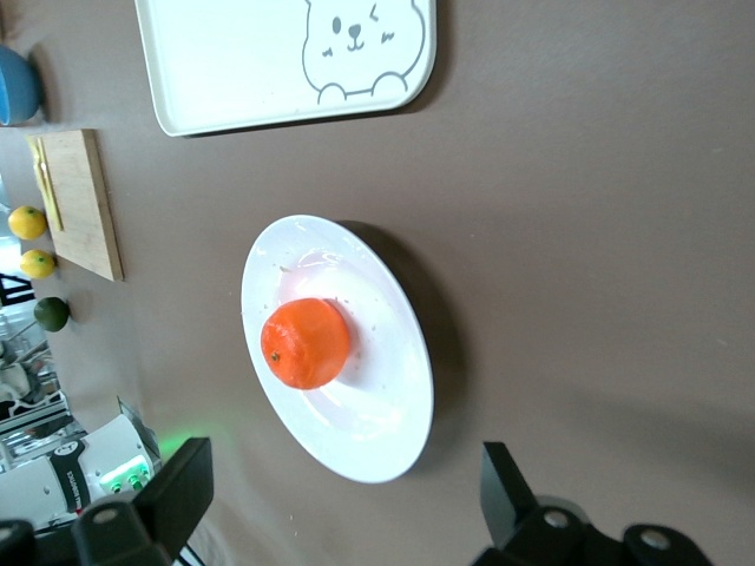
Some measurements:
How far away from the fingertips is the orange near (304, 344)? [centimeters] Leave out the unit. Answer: 19.1
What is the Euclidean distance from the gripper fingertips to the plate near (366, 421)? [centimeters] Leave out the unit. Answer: 23.5
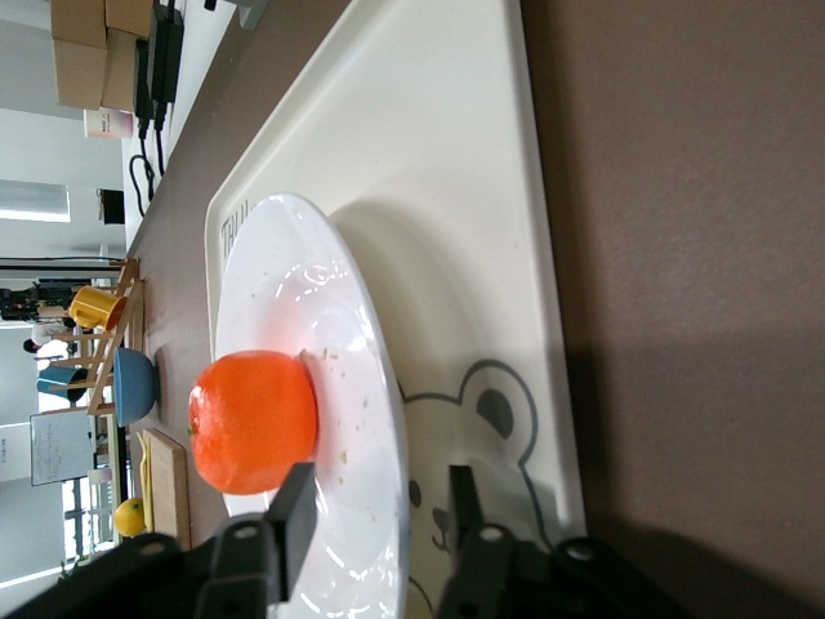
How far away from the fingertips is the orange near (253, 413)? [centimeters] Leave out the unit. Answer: 10.1
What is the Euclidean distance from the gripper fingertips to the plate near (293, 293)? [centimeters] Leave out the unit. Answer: 13.4
